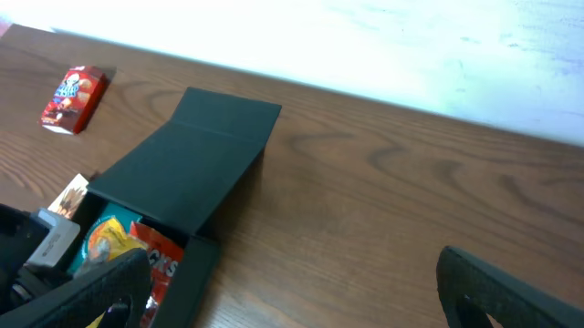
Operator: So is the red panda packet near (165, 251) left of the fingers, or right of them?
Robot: left
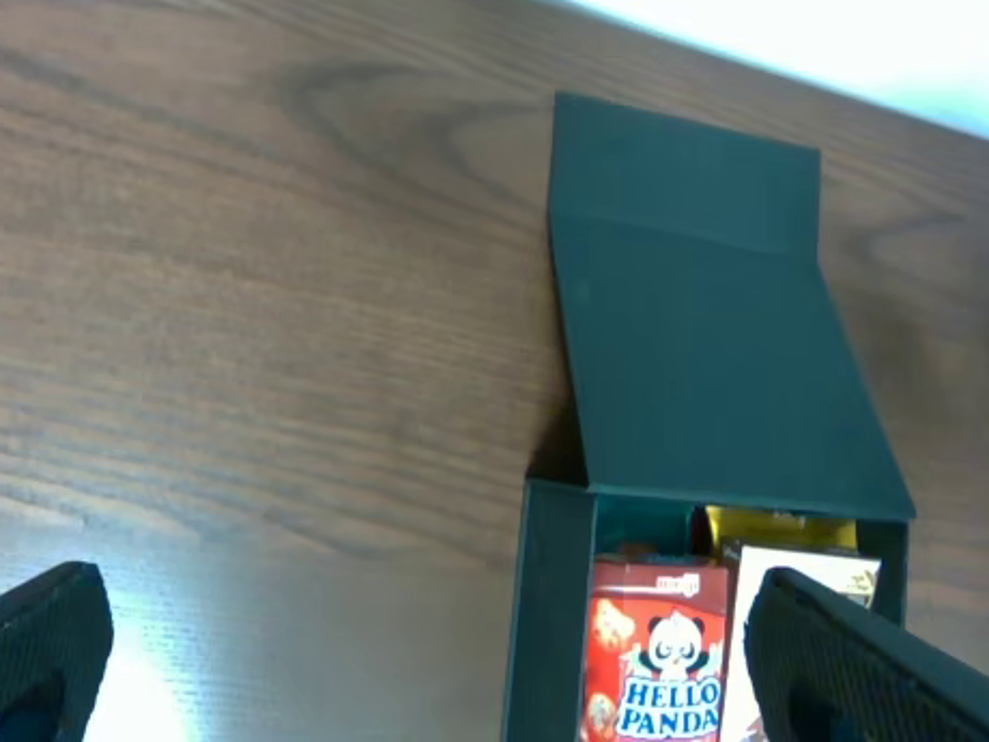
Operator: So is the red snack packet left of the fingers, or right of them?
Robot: right
